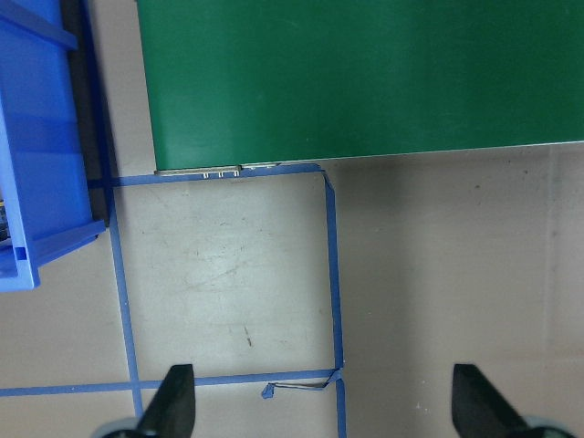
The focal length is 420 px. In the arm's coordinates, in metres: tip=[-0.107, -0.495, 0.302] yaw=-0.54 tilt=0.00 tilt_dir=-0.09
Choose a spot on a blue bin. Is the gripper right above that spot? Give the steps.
Blue bin: pixel (43, 184)
Going straight down, the gripper lands at: (306, 241)
Gap right in the image: about -0.231 m
Gap up in the image: about 0.071 m
Image right, in the arm's axes = (cos(yaw), sin(yaw)) = (cos(-0.54), sin(-0.54)) = (0.858, -0.514)
Image up, in the arm's axes = (-sin(yaw), cos(yaw)) = (0.514, 0.858)
Move = gap right * image right + gap up * image up = -0.231 * (0.858, -0.514) + 0.071 * (0.514, 0.858) = (-0.162, 0.180) m
New position = tip + move = (-0.107, -0.495) + (-0.162, 0.180) = (-0.269, -0.315) m
Distance to move = sqrt((-0.162)^2 + 0.180^2) = 0.242 m
Lined up (within 0.02 m)? 0.242 >= 0.02, so no
